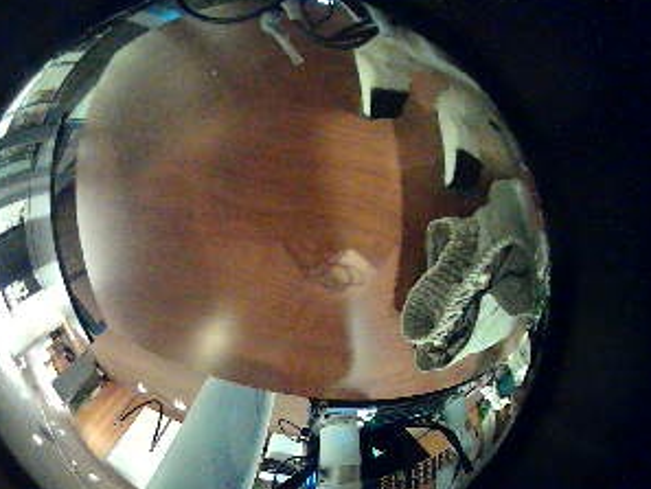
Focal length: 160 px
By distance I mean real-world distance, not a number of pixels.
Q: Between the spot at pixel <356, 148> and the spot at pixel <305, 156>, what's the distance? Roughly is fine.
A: 39 millimetres
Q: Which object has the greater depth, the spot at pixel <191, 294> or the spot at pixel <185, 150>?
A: the spot at pixel <191, 294>
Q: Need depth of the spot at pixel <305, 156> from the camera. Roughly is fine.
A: 117 millimetres
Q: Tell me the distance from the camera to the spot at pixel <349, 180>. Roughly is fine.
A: 125 millimetres
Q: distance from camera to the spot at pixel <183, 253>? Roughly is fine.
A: 111 millimetres
